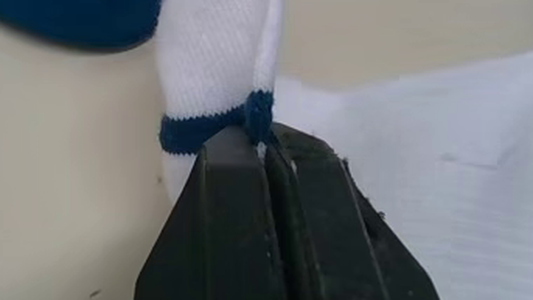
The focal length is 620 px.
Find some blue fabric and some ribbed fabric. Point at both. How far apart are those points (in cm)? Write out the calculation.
Blue fabric: at (187, 132), depth ≈ 10.1 cm
Ribbed fabric: at (221, 11), depth ≈ 9.9 cm
Difference across the image ≈ 2.0 cm
Depth difference = 10.1 - 9.9 = 0.2 cm
Total distance = √(difference across the image² + depth difference²) = √(2.0² + 0.2²) = 2.0 cm
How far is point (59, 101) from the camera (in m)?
0.15
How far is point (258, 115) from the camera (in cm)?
9.0
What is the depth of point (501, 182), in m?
0.13
